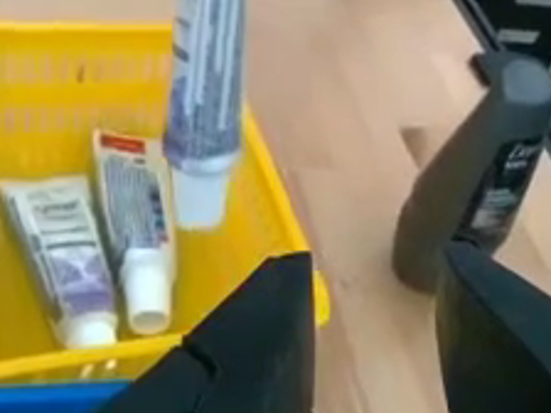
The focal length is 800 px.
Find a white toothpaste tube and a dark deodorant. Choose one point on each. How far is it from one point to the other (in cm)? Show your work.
White toothpaste tube: at (47, 205), depth: about 31.4 cm
Dark deodorant: at (468, 192), depth: about 31.0 cm
Gap in the image plane: about 16.5 cm
Depth gap = 31.4 - 31.0 = 0.4 cm
Distance = sqrt(gap in the image plane^2 + depth gap^2) = sqrt(16.5^2 + 0.4^2) = 16.5 cm
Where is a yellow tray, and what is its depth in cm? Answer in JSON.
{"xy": [40, 82], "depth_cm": 33.2}
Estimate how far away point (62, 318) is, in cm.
27.2
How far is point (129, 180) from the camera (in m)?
0.33
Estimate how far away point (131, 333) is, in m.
0.29
